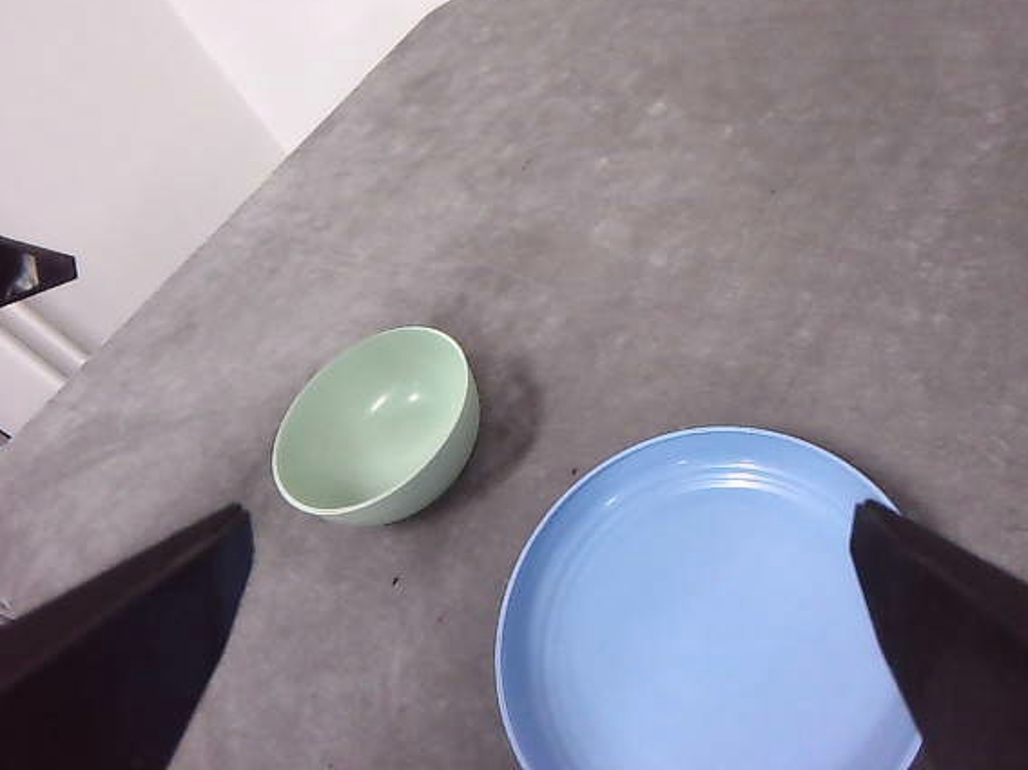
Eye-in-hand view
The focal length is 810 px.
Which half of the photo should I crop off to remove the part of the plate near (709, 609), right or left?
Right.
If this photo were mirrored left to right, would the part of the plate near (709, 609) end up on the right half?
No.
